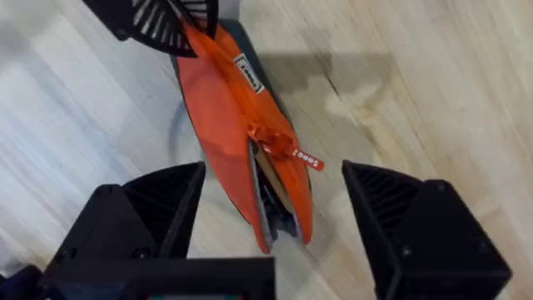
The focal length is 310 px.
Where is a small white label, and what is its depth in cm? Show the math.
Location: (241, 62)
Opposite edges: (238, 55), (260, 92)
Size in pixels = √((260 - 238)² + (92 - 55)²) = 43 px
True size ≈ 3.4 cm
Distance from the camera = focal length × true size / size in pixels = 310 × 3.4 / 43 = 24.5 cm
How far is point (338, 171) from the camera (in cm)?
34.6
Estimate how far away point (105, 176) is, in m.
0.339
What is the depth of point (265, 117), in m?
0.231
